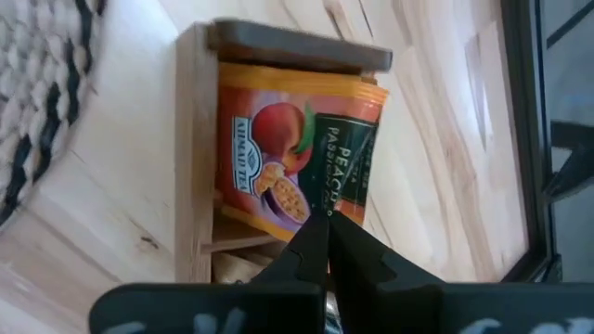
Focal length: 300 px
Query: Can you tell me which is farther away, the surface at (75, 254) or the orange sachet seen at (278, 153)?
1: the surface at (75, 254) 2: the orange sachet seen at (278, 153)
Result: 1
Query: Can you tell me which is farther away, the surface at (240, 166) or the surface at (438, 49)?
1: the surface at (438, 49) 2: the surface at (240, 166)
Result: 1
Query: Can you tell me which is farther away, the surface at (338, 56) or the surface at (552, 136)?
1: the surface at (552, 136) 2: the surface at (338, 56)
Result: 1
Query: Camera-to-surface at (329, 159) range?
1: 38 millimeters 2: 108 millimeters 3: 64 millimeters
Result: 2
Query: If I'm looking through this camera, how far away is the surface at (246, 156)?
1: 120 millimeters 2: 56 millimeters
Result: 1
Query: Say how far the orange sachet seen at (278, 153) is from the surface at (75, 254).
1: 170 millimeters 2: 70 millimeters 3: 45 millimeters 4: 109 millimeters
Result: 4
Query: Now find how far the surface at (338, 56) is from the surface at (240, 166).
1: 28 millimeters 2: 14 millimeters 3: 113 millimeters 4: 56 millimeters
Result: 4
